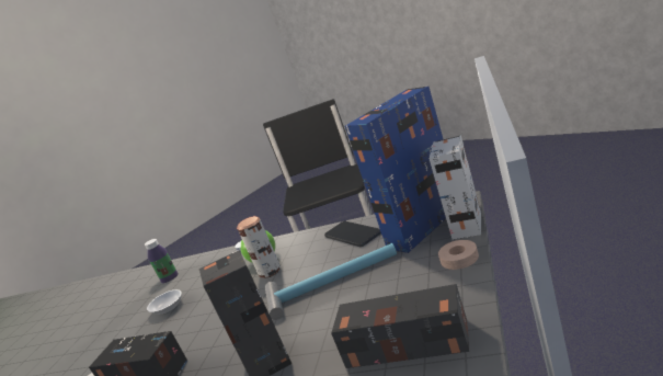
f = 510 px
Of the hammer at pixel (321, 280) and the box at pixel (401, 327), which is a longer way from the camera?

The hammer

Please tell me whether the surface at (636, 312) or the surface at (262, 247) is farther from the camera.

The surface at (636, 312)

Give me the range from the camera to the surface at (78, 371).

104.5 cm

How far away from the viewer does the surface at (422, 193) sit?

104.8 cm

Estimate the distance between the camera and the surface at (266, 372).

81.4 cm

